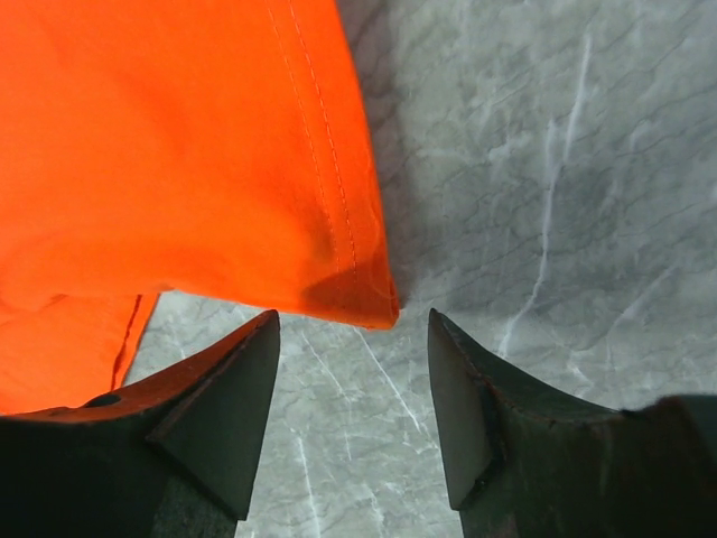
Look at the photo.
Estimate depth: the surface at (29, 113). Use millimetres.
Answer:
160 millimetres.
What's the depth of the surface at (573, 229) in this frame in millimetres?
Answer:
134 millimetres.
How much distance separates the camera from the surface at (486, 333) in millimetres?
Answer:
158 millimetres.
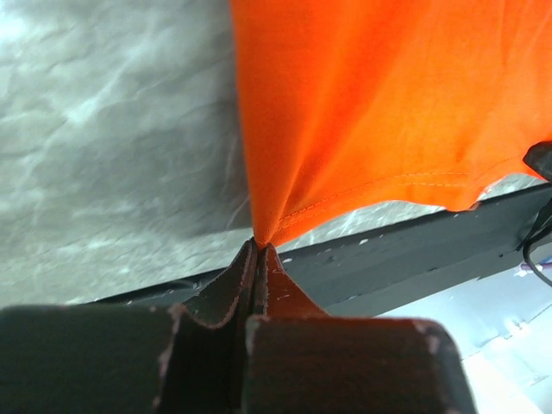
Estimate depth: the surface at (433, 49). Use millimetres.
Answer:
129 millimetres.
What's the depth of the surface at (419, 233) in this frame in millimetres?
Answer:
232 millimetres.
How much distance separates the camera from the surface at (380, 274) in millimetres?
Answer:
250 millimetres.
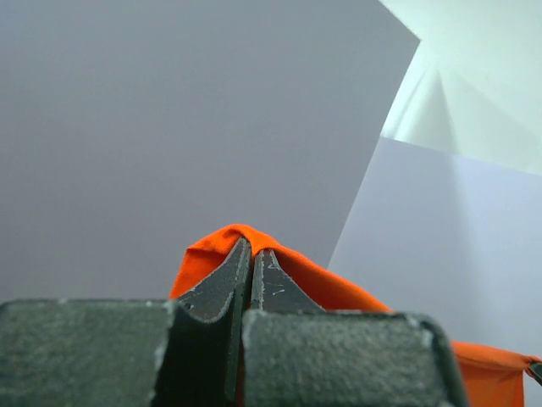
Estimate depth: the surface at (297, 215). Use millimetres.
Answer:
1033 millimetres.
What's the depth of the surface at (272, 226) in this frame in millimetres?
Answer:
993 millimetres.
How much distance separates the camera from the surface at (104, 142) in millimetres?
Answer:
683 millimetres.
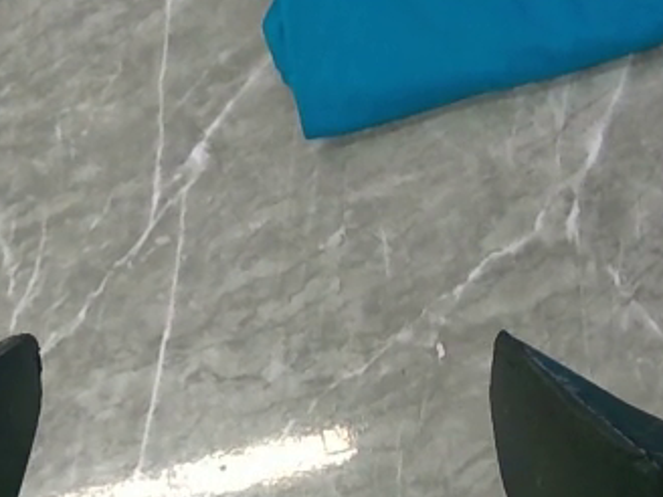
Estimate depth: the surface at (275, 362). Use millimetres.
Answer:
423 millimetres.
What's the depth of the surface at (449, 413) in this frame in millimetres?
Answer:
390 millimetres.
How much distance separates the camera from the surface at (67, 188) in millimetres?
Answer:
495 millimetres.
